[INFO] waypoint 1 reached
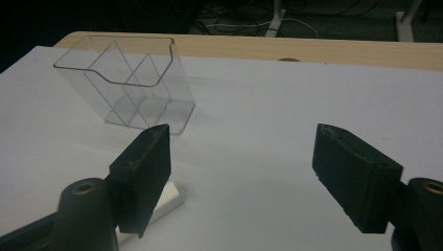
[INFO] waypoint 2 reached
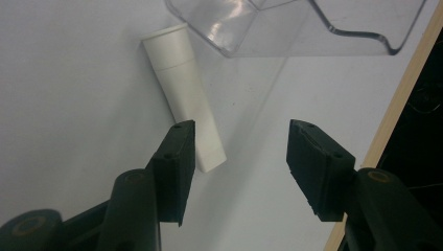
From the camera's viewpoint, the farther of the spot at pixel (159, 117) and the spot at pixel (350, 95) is the spot at pixel (350, 95).
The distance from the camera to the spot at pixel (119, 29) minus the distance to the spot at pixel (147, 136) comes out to -20 mm.
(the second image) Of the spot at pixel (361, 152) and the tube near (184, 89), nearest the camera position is the tube near (184, 89).
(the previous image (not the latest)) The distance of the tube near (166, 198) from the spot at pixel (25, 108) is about 350 mm.
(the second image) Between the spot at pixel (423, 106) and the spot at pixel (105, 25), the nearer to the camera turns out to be the spot at pixel (105, 25).
